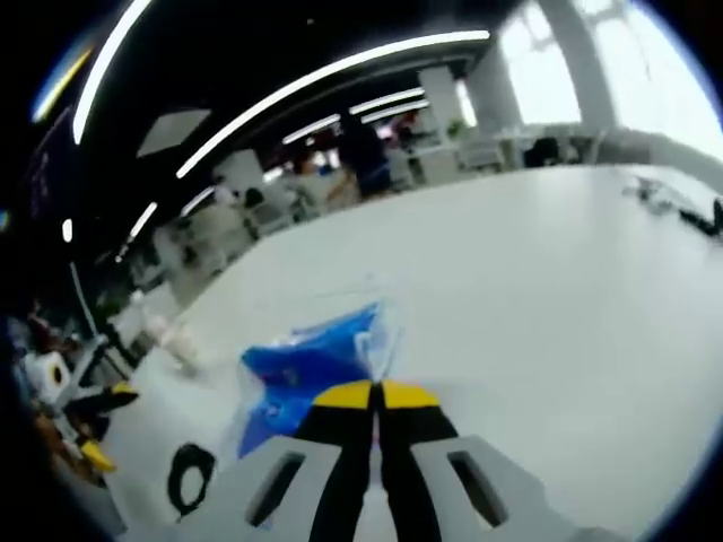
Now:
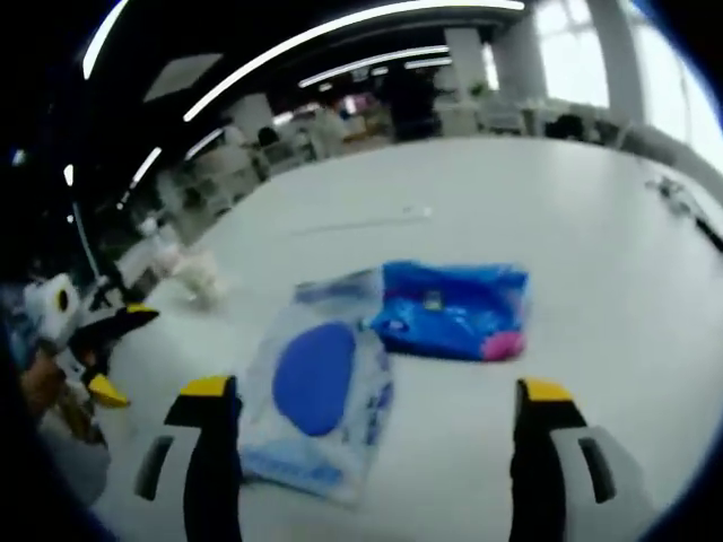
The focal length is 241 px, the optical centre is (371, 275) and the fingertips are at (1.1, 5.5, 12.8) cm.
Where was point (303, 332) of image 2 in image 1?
[258, 403]
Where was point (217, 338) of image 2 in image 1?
[200, 405]
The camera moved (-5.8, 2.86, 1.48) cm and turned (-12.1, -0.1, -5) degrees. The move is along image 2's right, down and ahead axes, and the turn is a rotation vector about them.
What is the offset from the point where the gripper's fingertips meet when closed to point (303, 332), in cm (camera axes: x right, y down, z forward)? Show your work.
In image 1: (258, 403)
Lens distortion: too large to triangulate
Depth by eye ≈ 23.2 cm
Right of the camera ≈ -6.9 cm
Down from the camera ≈ 5.8 cm
Offset = (right, down, depth) − fingertips = (-6.9, 5.8, 23.2) − (1.1, 5.5, 12.8) = (-8.0, 0.3, 10.4) cm
Would closing now pinch that exact spot? no
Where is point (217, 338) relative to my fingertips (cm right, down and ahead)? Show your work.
In image 1: (200, 405)
Lens distortion: too large to triangulate
Depth by eye ≈ 27.1 cm
Right of the camera ≈ -21.1 cm
Down from the camera ≈ 8.6 cm
Offset = (right, down, depth) − fingertips = (-21.1, 8.6, 27.1) − (1.1, 5.5, 12.8) = (-22.2, 3.1, 14.3) cm
Would closing now pinch that exact spot? no
